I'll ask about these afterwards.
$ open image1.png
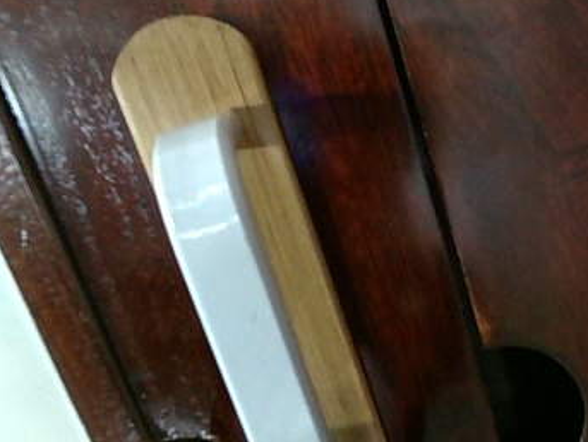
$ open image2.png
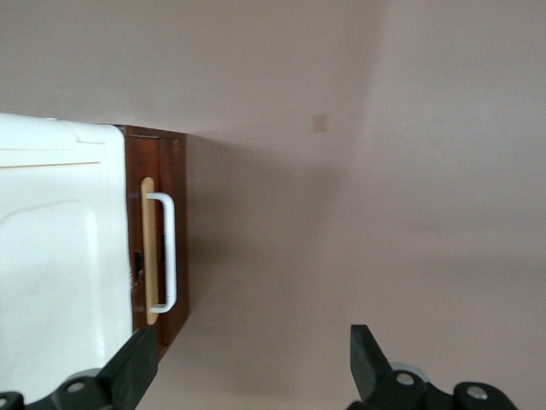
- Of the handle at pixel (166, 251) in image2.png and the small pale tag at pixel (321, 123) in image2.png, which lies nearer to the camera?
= handle
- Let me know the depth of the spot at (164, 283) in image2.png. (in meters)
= 0.487
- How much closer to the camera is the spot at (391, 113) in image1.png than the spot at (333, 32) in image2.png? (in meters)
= 0.390
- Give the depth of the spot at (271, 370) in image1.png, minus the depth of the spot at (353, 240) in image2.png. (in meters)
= -0.472
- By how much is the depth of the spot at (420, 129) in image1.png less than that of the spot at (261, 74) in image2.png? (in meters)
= 0.410
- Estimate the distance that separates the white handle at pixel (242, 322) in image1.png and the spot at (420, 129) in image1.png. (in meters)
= 0.057
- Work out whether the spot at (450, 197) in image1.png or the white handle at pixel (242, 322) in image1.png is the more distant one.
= spot at (450, 197) in image1.png
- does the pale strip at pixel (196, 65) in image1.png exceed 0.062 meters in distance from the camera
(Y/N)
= Y
